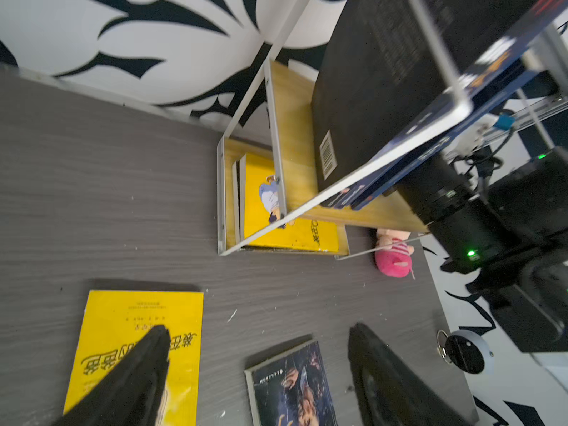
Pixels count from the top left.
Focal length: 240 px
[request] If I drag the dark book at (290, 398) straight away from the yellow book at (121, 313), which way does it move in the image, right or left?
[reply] right
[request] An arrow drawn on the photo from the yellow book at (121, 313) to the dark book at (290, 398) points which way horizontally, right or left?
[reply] right
